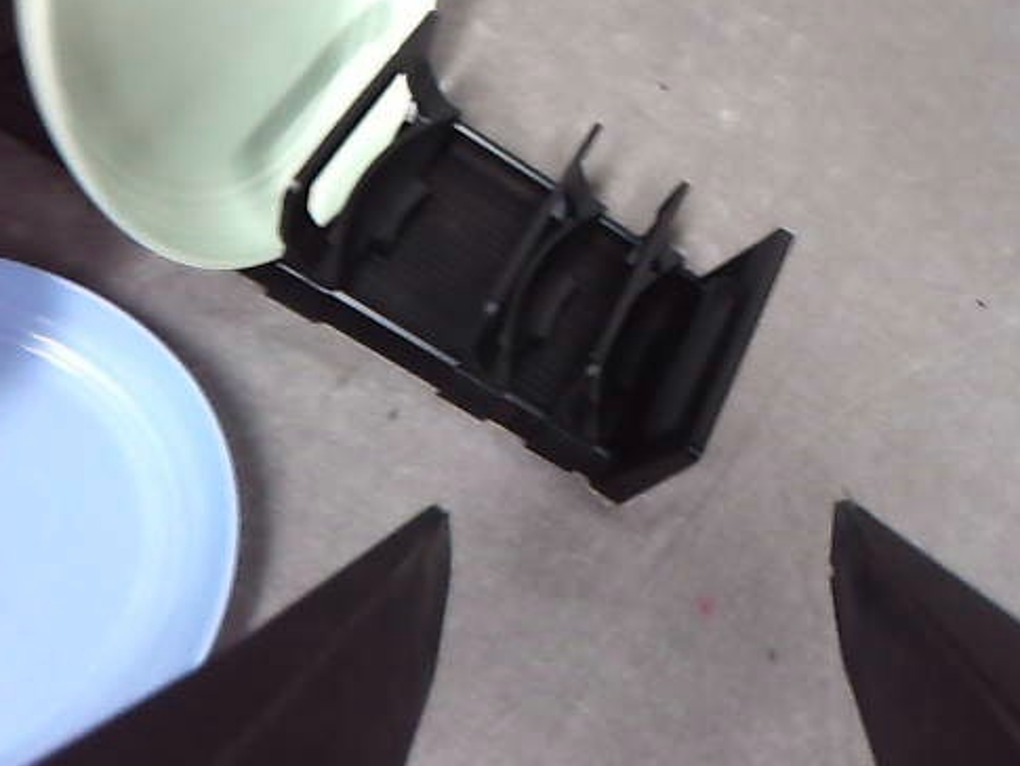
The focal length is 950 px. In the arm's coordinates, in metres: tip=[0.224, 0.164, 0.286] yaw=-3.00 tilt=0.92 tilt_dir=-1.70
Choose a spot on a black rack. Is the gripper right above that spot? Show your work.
Black rack: pixel (657, 331)
Where the gripper would land: (387, 722)
Error right in the picture ≈ 0.097 m
Error up in the picture ≈ 0.168 m
Picture right, in the arm's axes = (cos(yaw), sin(yaw)) = (cos(-3.00), sin(-3.00)) = (-0.990, -0.141)
Picture up, in the arm's axes = (-sin(yaw), cos(yaw)) = (0.141, -0.990)
Move = error right * picture right + error up * picture up = 0.097 * (-0.990, -0.141) + 0.168 * (0.141, -0.990) = (-0.072, -0.180) m
New position = tip + move = (0.224, 0.164) + (-0.072, -0.180) = (0.152, -0.016) m
Distance to move = sqrt((-0.072)^2 + (-0.180)^2) = 0.194 m
Lined up (within 0.02 m)? 0.194 >= 0.02, so no
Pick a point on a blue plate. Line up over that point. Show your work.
Blue plate: pixel (91, 474)
Where the gripper would land: (387, 722)
Error right in the picture ≈ -0.112 m
Error up in the picture ≈ 0.073 m
Picture right, in the arm's axes = (cos(yaw), sin(yaw)) = (cos(-3.00), sin(-3.00)) = (-0.990, -0.141)
Picture up, in the arm's axes = (-sin(yaw), cos(yaw)) = (0.141, -0.990)
Move = error right * picture right + error up * picture up = -0.112 * (-0.990, -0.141) + 0.073 * (0.141, -0.990) = (0.121, -0.056) m
New position = tip + move = (0.224, 0.164) + (0.121, -0.056) = (0.345, 0.108) m
Distance to move = sqrt(0.121^2 + (-0.056)^2) = 0.133 m
Lined up before moving (within 0.02 m)? 0.133 >= 0.02, so no
